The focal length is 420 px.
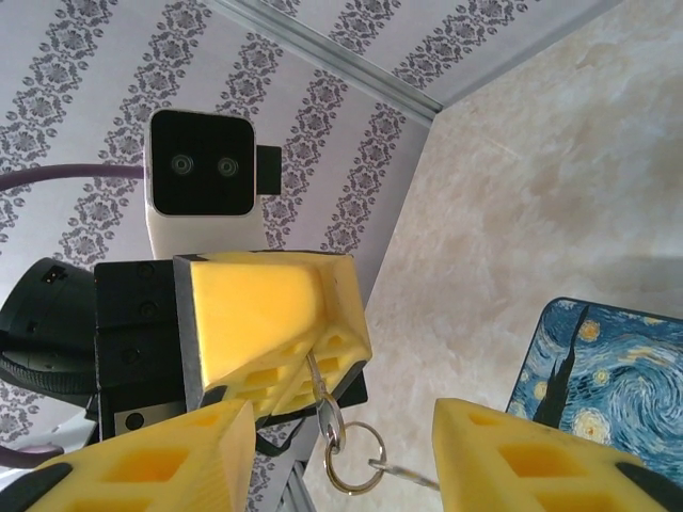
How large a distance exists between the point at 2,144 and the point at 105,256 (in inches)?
8.65

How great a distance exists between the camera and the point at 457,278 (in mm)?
524

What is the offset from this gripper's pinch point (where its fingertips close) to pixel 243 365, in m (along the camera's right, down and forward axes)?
(-0.024, -0.010, 0.008)

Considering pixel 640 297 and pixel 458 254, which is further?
pixel 458 254

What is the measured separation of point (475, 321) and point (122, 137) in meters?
0.617

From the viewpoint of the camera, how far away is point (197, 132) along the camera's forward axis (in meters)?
0.170

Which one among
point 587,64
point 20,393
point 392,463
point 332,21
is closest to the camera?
point 587,64

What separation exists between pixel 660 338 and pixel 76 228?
0.748m

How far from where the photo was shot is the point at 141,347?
15.2cm

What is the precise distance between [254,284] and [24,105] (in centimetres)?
75.4

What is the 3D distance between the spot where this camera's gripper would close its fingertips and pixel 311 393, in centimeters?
4.3

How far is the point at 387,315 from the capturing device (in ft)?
2.173

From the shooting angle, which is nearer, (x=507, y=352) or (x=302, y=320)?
(x=302, y=320)

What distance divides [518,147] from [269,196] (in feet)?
1.410

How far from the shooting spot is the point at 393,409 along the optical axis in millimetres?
546

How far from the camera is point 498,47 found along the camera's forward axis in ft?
2.031

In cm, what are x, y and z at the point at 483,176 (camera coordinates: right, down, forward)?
(18.9, -11.1, 55.6)

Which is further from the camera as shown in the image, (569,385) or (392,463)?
(392,463)

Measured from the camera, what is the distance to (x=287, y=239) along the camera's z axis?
775mm

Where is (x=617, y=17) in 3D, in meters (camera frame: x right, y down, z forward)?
(0.285, -0.251, 0.430)

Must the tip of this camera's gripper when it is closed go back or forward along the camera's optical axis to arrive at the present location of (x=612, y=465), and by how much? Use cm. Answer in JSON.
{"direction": "back", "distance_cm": 3.1}

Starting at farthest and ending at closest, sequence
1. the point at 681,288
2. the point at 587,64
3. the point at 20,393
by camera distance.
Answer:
the point at 20,393, the point at 587,64, the point at 681,288

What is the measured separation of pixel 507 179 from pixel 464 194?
0.281 feet

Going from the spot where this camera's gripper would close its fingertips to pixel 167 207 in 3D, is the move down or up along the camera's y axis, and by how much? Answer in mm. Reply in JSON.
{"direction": "up", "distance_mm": 57}

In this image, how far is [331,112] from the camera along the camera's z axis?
0.794 meters

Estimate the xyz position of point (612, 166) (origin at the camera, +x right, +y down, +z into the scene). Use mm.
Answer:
(238, -82, 365)

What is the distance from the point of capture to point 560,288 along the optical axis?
1.210ft
